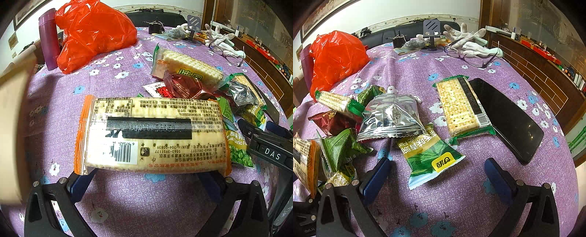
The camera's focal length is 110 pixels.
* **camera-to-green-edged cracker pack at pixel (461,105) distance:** 13.0 centimetres
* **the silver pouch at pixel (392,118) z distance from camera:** 9.2 centimetres
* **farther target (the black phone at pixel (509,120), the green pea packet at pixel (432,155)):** The black phone
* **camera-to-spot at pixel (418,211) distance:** 8.1 centimetres
